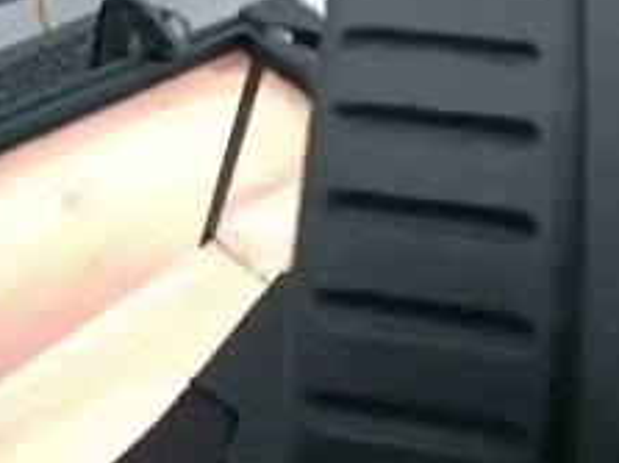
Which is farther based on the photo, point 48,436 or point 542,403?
point 48,436

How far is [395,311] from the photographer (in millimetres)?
56

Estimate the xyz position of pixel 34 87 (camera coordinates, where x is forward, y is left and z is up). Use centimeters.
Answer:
(61.5, 18.8, 9.9)

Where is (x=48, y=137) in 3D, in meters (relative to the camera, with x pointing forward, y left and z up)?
(0.582, 0.168, 0.061)

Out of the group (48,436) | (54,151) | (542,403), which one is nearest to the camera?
(542,403)

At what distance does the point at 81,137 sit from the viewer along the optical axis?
591 millimetres

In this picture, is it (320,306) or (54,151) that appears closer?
(320,306)

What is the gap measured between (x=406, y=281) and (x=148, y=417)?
371mm

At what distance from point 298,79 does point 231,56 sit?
0.055 m

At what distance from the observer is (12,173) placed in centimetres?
54.9

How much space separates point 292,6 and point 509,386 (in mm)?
720

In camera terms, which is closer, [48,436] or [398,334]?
[398,334]

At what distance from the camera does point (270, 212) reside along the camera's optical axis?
1.918 feet

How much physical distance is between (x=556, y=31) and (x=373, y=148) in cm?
1.5

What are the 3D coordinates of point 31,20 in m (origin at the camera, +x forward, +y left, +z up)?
(2.067, 0.641, 0.489)

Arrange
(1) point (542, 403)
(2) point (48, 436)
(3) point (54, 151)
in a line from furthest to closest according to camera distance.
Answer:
1. (3) point (54, 151)
2. (2) point (48, 436)
3. (1) point (542, 403)

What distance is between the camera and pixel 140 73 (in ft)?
2.073

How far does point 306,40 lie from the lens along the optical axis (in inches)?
28.49

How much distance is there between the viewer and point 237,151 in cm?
61.5

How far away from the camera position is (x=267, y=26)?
717 millimetres

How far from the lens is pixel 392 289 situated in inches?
2.23

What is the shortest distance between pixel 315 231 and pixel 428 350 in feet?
0.035
